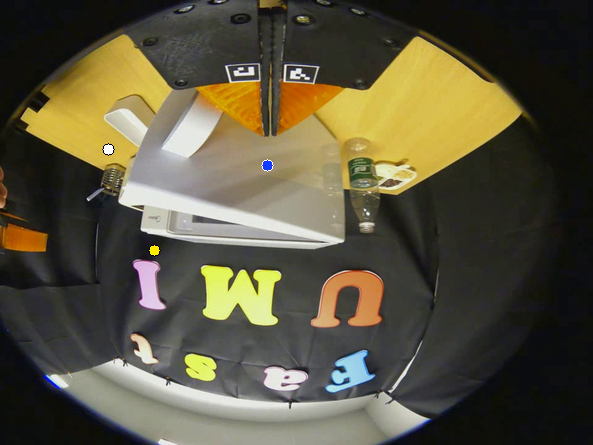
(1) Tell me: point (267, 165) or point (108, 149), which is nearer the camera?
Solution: point (267, 165)
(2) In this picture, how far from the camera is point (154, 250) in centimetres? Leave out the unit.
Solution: 70.1
